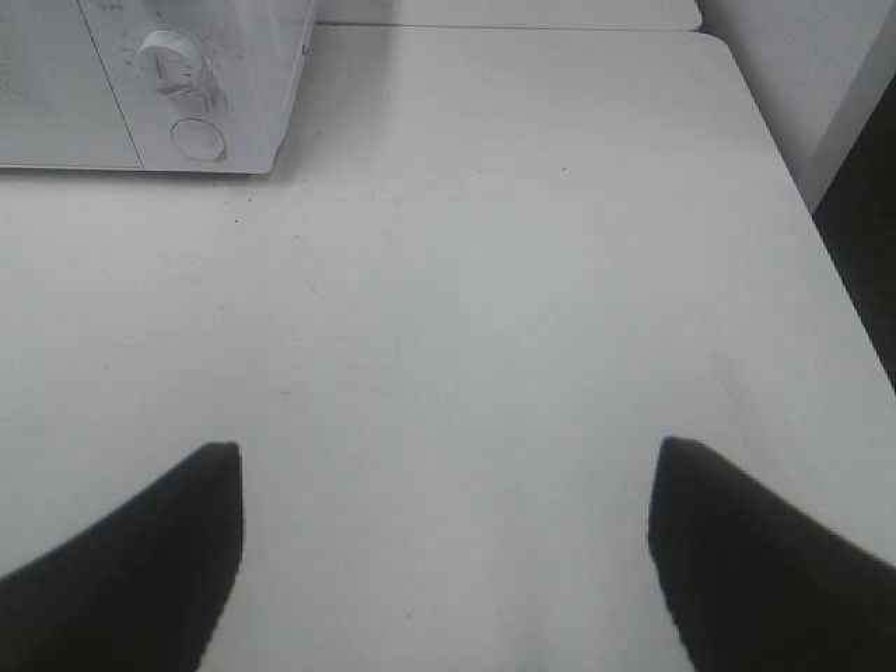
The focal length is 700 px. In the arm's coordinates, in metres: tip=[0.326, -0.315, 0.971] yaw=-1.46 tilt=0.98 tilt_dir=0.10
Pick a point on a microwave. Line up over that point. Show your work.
Microwave: pixel (153, 84)
Where the gripper would land: below the image
Gap right in the image: about -0.175 m
Gap up in the image: about 0.325 m
Image right, in the arm's axes = (cos(yaw), sin(yaw)) = (cos(-1.46), sin(-1.46)) = (0.111, -0.994)
Image up, in the arm's axes = (-sin(yaw), cos(yaw)) = (0.994, 0.111)
Move = gap right * image right + gap up * image up = -0.175 * (0.111, -0.994) + 0.325 * (0.994, 0.111) = (0.304, 0.210) m
New position = tip + move = (0.326, -0.315) + (0.304, 0.210) = (0.630, -0.105) m
Length of the move = sqrt(0.304^2 + 0.210^2) = 0.369 m
Lined up to begin with (within 0.02 m)? 0.369 >= 0.02, so no
